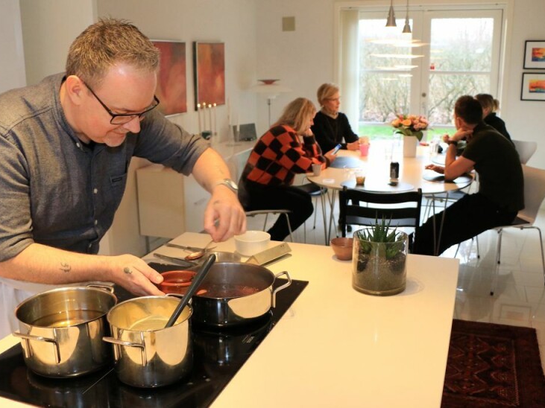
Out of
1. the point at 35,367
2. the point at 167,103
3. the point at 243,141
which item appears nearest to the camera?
the point at 35,367

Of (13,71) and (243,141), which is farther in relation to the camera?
(243,141)

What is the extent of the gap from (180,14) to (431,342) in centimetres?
458

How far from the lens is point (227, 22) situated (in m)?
6.44

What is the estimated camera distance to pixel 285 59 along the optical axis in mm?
7234

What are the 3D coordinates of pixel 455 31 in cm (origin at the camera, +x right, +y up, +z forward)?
(210, 198, 677)

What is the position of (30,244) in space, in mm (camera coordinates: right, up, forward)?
(-596, -100, 1459)

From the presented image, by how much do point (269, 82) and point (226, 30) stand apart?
2.42ft

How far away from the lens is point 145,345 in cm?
120

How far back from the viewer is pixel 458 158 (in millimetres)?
4079

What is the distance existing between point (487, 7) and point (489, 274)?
137 inches

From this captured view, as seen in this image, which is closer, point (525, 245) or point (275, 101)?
point (525, 245)

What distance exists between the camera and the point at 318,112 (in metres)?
5.95

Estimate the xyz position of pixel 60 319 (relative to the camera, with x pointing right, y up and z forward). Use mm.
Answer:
(-511, -277, 1425)

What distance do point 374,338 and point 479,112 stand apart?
3030 mm

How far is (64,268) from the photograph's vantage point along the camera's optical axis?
1.44 m

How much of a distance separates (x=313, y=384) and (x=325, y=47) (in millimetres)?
6241

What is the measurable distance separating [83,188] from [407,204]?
4.81 metres

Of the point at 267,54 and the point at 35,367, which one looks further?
the point at 267,54

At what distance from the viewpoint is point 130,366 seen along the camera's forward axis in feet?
4.01

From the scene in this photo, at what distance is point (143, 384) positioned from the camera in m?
1.23

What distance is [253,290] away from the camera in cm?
163

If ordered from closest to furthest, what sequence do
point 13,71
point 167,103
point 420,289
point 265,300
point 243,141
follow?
1. point 265,300
2. point 420,289
3. point 13,71
4. point 167,103
5. point 243,141
